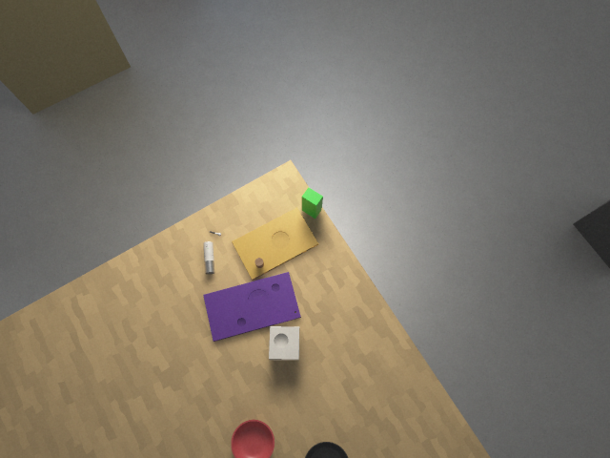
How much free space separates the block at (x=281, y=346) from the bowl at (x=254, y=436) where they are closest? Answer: 11.7 cm
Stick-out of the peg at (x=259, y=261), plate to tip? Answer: 2.2 cm
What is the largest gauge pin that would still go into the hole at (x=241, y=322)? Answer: 1.8 cm
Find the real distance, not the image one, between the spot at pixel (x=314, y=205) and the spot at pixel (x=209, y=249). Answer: 25.1 cm
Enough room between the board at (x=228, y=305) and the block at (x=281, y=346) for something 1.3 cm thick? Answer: no
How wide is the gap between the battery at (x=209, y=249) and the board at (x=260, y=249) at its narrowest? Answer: 4.2 cm
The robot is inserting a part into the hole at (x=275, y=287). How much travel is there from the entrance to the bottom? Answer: 0.6 cm
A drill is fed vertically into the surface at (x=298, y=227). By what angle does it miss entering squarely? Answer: 0°
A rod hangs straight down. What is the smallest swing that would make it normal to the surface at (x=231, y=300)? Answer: 0°
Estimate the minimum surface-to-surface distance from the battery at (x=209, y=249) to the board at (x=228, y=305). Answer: 4.0 cm
